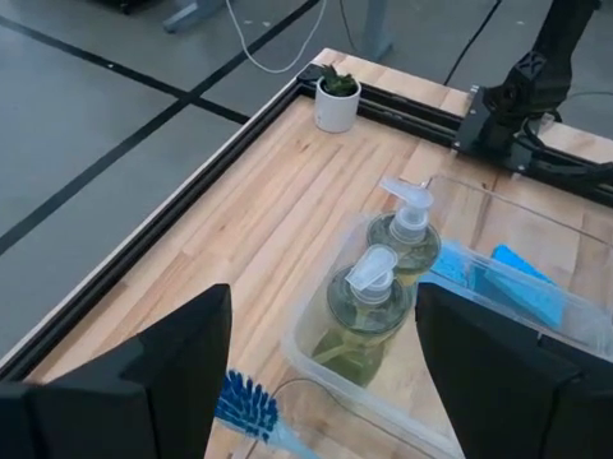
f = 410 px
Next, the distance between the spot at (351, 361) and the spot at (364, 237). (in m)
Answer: Roughly 0.122 metres.
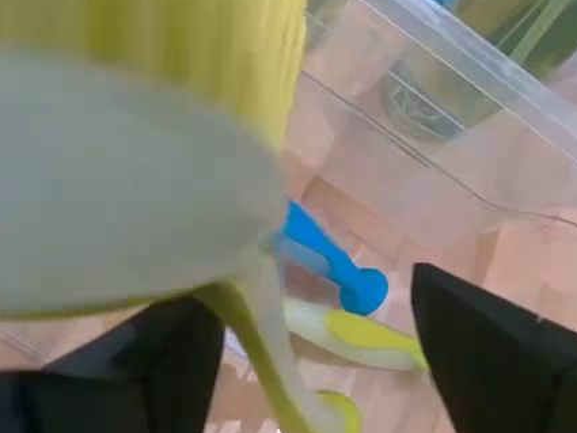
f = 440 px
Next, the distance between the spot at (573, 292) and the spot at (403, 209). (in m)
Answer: Roughly 0.171 metres.
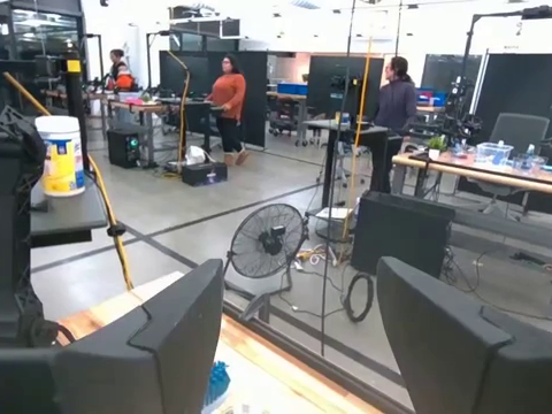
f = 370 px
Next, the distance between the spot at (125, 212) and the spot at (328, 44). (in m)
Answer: Roughly 3.523 metres.
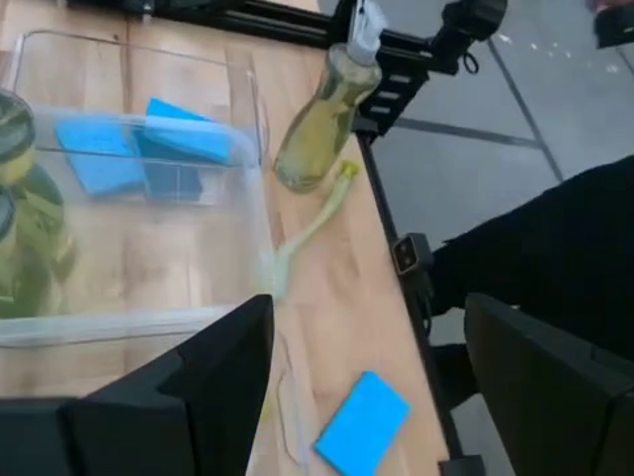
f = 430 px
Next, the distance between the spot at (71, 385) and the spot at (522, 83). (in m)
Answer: Roughly 3.095 metres.
